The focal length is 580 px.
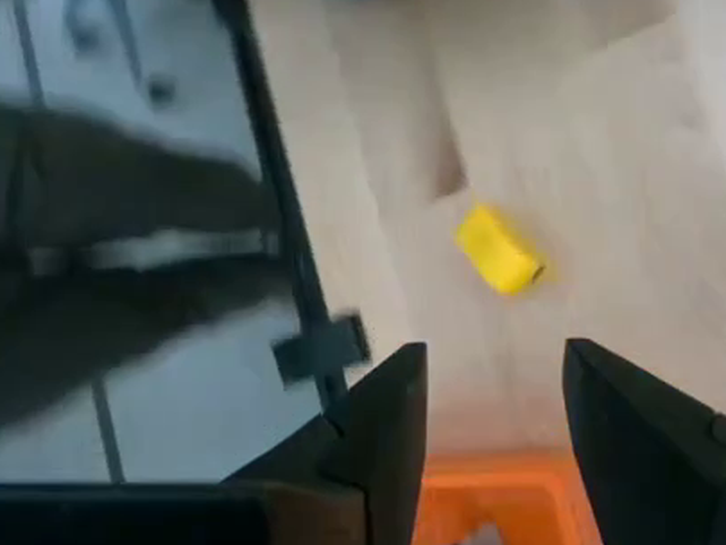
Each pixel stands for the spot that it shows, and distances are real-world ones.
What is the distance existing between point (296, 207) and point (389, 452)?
242 mm

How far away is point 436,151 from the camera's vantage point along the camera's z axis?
0.25 meters

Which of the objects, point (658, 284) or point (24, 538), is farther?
point (658, 284)

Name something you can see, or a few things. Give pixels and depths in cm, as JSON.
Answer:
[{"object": "orange tray", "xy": [509, 493], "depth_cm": 24.3}, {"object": "yellow cube", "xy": [501, 250], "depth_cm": 21.6}]

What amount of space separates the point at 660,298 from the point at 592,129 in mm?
68

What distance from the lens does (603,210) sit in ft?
0.69

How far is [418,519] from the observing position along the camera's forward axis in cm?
27.1

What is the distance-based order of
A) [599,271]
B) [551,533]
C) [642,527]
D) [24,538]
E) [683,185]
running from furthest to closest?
[551,533] > [599,271] > [683,185] > [642,527] > [24,538]

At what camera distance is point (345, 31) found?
10.79 inches

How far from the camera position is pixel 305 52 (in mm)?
289

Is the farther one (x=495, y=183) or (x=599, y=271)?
(x=495, y=183)

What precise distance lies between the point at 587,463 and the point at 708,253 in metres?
0.14

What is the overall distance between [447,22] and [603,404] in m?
0.20

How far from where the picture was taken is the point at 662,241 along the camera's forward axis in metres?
0.20

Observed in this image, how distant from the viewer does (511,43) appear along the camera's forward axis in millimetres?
226

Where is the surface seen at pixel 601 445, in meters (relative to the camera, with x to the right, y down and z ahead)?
(0.036, 0.026, 0.083)

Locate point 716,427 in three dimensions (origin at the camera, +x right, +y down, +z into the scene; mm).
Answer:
(42, 19, 65)

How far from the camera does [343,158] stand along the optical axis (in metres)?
0.28
